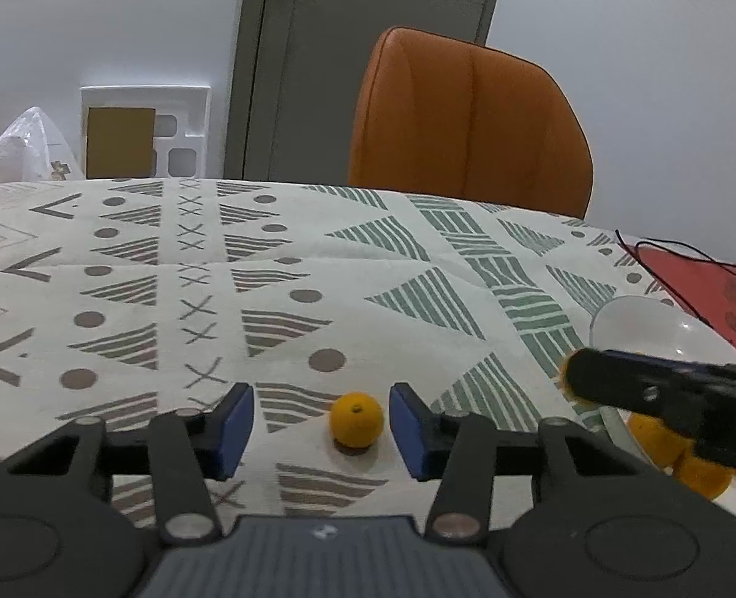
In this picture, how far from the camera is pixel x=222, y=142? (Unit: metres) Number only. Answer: 1.481
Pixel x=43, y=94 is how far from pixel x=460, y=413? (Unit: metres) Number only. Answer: 1.669
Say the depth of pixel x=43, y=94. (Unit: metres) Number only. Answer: 1.157
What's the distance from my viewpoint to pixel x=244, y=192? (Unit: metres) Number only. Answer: 0.372
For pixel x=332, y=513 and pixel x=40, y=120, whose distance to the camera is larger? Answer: pixel x=40, y=120
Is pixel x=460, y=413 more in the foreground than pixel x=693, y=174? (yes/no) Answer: yes
